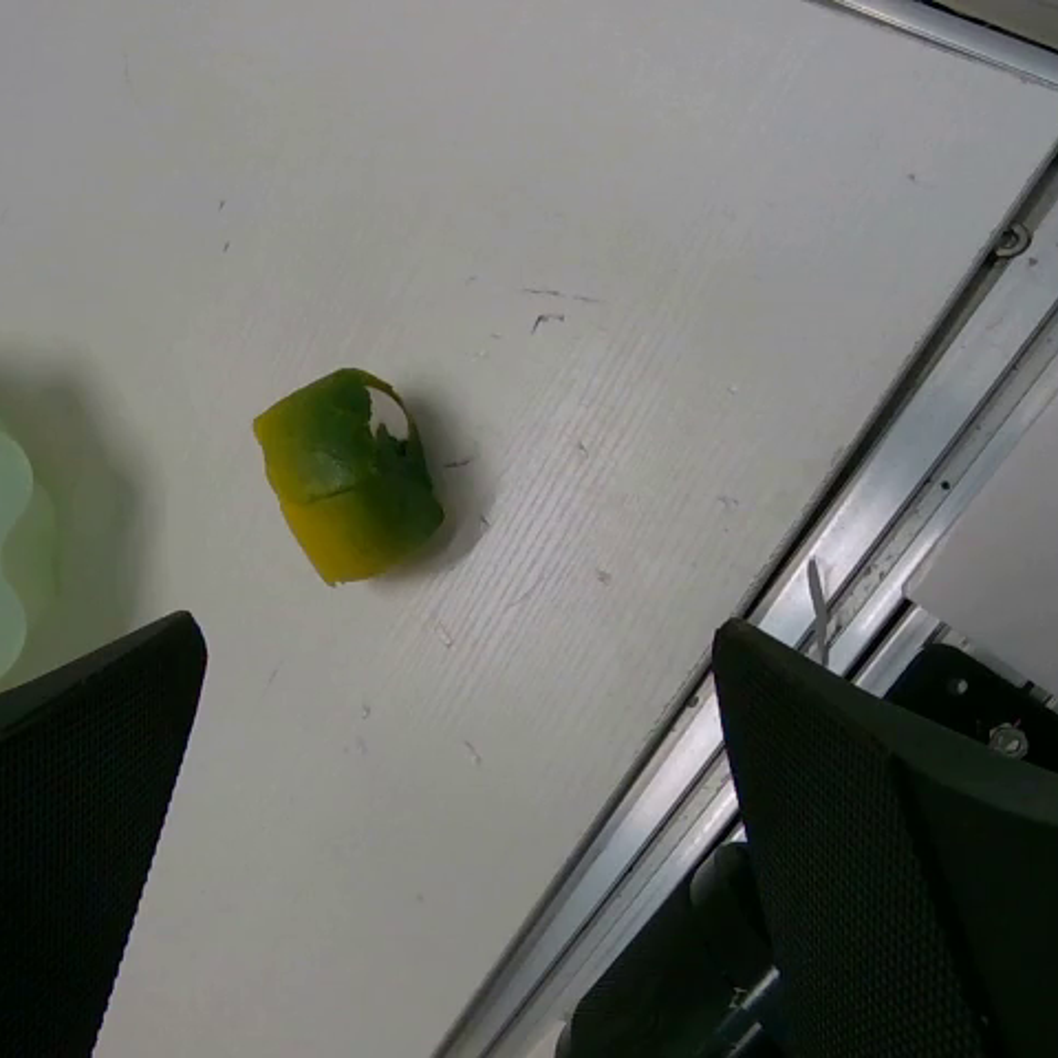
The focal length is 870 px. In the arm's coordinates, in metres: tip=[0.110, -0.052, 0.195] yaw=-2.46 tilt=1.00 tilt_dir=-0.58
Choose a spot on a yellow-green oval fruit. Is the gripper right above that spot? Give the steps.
Yellow-green oval fruit: pixel (351, 483)
Spot straight below the gripper: (691, 609)
Offset right in the image ~ -0.110 m
Offset up in the image ~ 0.045 m
Image right, in the arm's axes = (cos(yaw), sin(yaw)) = (cos(-2.46), sin(-2.46)) = (-0.777, -0.630)
Image up, in the arm's axes = (-sin(yaw), cos(yaw)) = (0.630, -0.777)
Move = offset right * image right + offset up * image up = -0.110 * (-0.777, -0.630) + 0.045 * (0.630, -0.777) = (0.114, 0.034) m
New position = tip + move = (0.110, -0.052) + (0.114, 0.034) = (0.224, -0.018) m
Length of the move = sqrt(0.114**2 + 0.034**2) = 0.119 m
Lined up (within 0.02 m)? 0.119 >= 0.02, so no
